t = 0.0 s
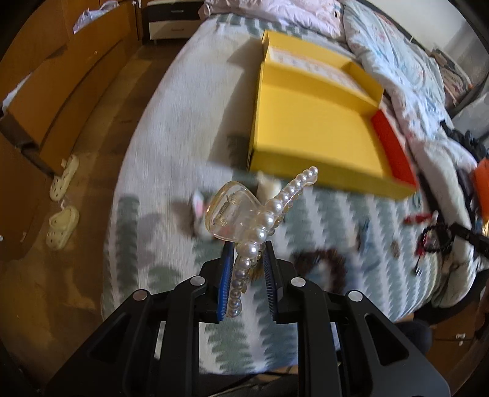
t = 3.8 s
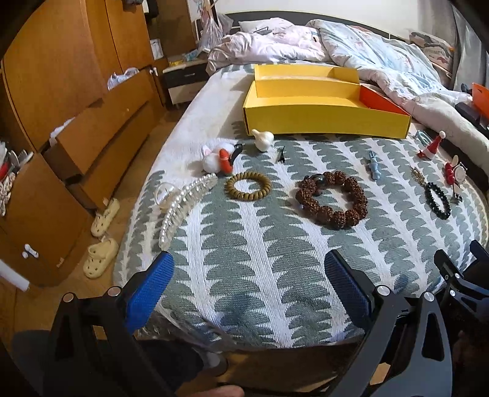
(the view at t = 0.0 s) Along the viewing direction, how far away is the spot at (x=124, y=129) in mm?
Around 747 mm.
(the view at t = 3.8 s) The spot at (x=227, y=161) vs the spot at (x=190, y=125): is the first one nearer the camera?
Yes.
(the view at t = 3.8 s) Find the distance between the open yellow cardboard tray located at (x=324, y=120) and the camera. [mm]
Around 285 mm.
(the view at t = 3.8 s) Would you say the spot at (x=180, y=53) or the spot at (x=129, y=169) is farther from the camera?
The spot at (x=180, y=53).
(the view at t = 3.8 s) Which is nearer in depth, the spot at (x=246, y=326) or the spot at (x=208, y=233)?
The spot at (x=246, y=326).
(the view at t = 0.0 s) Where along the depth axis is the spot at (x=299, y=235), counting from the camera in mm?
Around 259 mm.
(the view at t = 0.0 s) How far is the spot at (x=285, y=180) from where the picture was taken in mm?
Around 281 mm.
